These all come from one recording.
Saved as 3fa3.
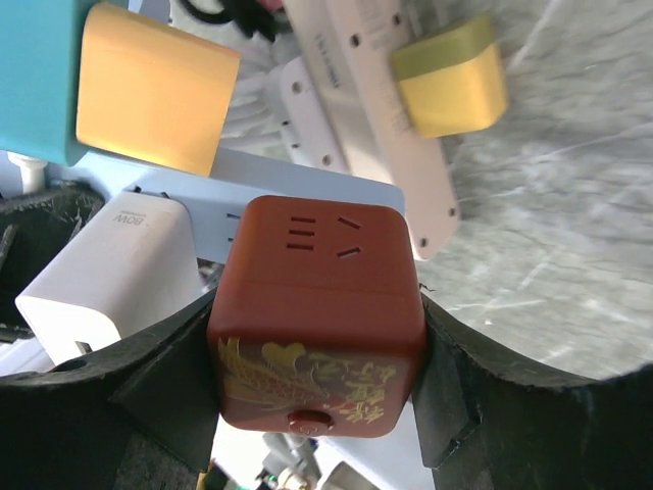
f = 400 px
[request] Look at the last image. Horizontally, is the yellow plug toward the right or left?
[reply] right
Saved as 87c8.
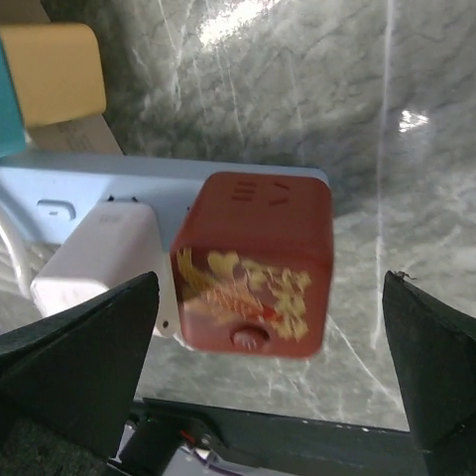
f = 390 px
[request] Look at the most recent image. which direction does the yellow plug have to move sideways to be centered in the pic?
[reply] right
